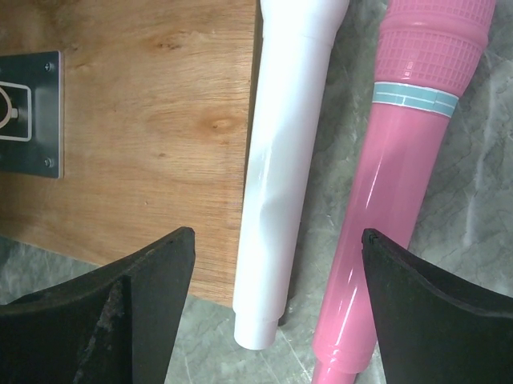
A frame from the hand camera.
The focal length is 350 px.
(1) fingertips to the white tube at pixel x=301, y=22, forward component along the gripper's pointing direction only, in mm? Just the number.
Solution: 82
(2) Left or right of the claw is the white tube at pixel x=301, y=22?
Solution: right
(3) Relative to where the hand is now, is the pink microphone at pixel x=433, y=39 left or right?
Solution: right
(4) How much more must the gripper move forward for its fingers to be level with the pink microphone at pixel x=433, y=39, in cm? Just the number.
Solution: 4.8
